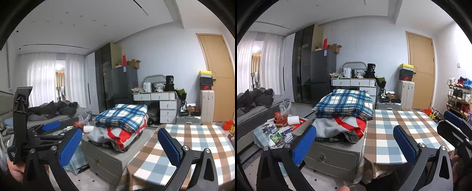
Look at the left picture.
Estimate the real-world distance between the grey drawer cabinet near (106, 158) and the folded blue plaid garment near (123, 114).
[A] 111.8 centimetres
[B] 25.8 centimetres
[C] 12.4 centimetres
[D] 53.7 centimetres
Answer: [B]
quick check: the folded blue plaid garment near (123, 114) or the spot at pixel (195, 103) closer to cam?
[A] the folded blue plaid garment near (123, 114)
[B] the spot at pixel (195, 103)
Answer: [A]
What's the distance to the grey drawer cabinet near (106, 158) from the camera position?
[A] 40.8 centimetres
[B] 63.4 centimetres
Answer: [A]
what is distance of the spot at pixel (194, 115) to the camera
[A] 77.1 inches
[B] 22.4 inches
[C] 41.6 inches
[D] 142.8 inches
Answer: [C]
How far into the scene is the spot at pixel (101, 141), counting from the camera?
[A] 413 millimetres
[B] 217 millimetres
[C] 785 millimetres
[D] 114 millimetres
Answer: [A]
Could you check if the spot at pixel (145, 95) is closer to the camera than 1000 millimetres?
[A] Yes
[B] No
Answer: [B]
